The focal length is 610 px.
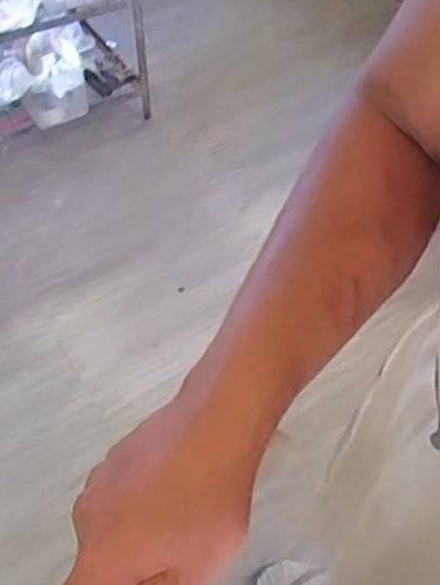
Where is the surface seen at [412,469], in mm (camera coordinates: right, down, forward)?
(133, 121, 458)

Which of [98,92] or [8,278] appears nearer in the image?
[8,278]

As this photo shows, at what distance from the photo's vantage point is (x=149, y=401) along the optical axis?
144.9cm

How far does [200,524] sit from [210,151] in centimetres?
178.2

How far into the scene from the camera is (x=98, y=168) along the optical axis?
1.904 meters

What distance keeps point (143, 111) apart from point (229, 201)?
1.537 feet

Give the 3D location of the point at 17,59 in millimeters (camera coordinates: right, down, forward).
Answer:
(-582, -665, 1647)

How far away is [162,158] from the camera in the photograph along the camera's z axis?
195.9 cm

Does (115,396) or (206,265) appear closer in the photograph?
(115,396)

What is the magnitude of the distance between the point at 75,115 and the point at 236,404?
1.728 m

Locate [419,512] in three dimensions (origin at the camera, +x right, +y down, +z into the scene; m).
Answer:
(0.133, 0.145, 0.446)

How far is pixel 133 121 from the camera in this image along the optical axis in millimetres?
2009

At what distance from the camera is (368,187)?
0.341m

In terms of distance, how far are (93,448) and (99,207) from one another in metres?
0.753

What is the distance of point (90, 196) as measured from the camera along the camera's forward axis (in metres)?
1.846

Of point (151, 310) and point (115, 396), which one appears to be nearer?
point (115, 396)

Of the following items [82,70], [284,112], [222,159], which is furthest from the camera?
[284,112]

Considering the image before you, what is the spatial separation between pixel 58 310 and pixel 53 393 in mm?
233

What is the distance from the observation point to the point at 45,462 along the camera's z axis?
1343 mm

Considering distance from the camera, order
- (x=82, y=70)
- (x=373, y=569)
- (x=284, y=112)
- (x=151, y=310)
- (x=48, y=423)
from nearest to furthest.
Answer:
(x=373, y=569)
(x=48, y=423)
(x=151, y=310)
(x=82, y=70)
(x=284, y=112)

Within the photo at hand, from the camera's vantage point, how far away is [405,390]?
494 mm

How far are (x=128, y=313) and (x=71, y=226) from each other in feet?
1.260

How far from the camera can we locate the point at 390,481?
1.614 ft
